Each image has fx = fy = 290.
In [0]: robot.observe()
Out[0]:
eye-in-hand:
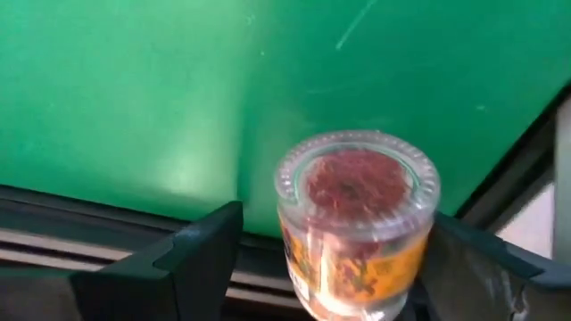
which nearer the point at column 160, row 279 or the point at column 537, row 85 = The point at column 160, row 279.
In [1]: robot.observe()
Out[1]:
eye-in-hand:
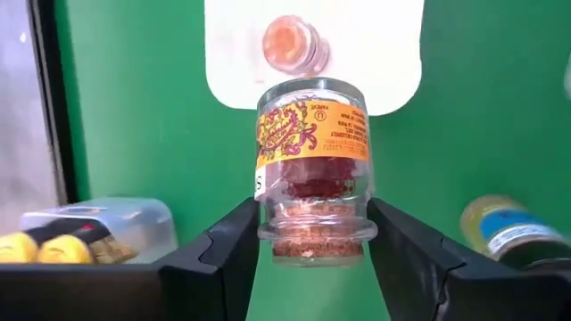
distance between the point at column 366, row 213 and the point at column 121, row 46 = 34.2cm.
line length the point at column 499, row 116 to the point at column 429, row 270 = 20.7cm.
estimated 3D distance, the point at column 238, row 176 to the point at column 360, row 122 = 21.8cm.
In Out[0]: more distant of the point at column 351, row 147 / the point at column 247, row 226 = The point at column 247, row 226.
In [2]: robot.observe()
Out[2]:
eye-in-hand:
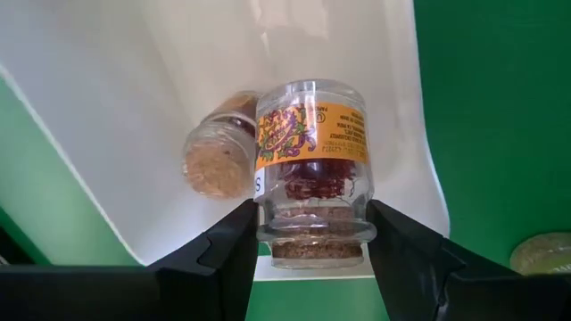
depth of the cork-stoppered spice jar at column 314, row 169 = 8.7cm.
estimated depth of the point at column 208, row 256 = 6.3cm.
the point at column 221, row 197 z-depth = 13.3cm.
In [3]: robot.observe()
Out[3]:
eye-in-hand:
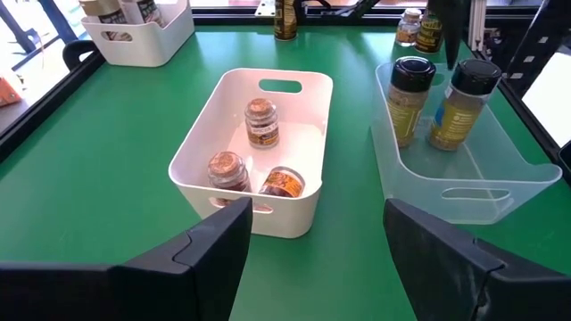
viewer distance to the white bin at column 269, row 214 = 25.9cm.
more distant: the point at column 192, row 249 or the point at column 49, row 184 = The point at column 49, row 184.
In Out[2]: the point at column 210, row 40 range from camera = 16.0cm.
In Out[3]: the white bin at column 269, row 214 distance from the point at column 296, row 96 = 18.5cm.
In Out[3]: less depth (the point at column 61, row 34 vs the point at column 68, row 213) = The point at column 68, row 213.
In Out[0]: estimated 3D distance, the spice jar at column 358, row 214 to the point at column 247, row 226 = 6.9cm.
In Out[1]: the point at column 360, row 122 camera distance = 10.2cm.
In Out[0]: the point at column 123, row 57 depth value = 8.4cm.
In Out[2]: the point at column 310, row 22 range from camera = 14.5cm.
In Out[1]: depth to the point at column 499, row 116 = 21.7cm.
